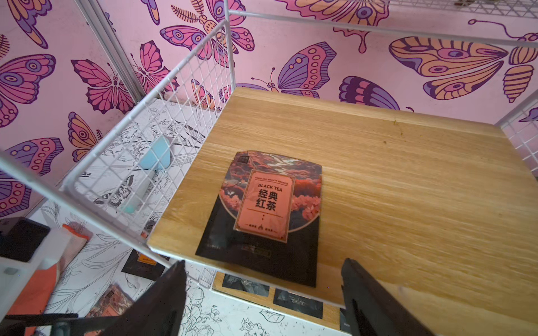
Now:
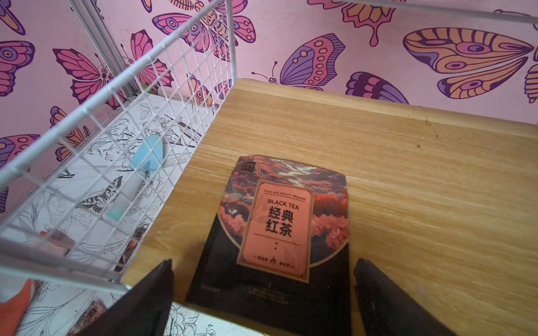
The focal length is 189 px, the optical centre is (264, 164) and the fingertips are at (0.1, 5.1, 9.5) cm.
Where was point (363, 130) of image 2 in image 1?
[340, 130]
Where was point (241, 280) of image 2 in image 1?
[236, 241]
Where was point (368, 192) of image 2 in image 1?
[339, 178]
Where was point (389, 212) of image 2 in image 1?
[354, 193]
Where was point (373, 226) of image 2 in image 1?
[340, 204]
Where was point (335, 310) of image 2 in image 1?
[306, 261]
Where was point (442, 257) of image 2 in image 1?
[392, 226]
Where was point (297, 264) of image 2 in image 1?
[278, 229]
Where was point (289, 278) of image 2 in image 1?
[272, 239]
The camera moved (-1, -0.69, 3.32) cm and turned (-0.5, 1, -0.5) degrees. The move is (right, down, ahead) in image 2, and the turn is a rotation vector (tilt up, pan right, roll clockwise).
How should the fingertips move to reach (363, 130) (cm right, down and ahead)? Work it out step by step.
Match in image 1: (340, 130)
Lens distortion: small
Without the rotation = (340, 130) rotated by (0.5, -1, 0.5) degrees = (337, 129)
Shift in x = 337 - 363 = -26 px
Pixels from centre = 337 - 264 = 73 px
Depth = (focal length * move right - pixels from centre * move ahead) / shift = (189 * (-1) - 73 * 3.32) / (-26) = (-189 - 242.36) / (-26) = -431.36 / (-26) = 16.6 cm
Right of the camera ≈ 8.8 cm
Down from the camera ≈ -2.8 cm
From the fingertips = (right, down, depth) - fingertips = (8.8, -2.8, 16.6) - (0.1, 5.1, 9.5) = (8.7, -7.9, 7.1) cm
If I closed now, would that point be between the fingertips? no
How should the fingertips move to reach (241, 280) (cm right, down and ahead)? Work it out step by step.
Match in image 1: (236, 241)
Lens distortion: small
Without the rotation = (236, 241) rotated by (0.5, -1, 0.5) degrees = (232, 239)
Shift in y = 239 - 280 = -41 px
Pixels from centre = 239 - 164 = 75 px
Depth = (focal length * move down - pixels from centre * move ahead) / shift = (189 * (-0.69) - 75 * 3.32) / (-41) = (-130.41 - 249) / (-41) = -379.41 / (-41) = 9.3 cm
Right of the camera ≈ -1.1 cm
Down from the camera ≈ 5.3 cm
From the fingertips = (right, down, depth) - fingertips = (-1.1, 5.3, 9.3) - (0.1, 5.1, 9.5) = (-1.2, 0.2, -0.2) cm
If I closed now, would that point be between the fingertips? yes
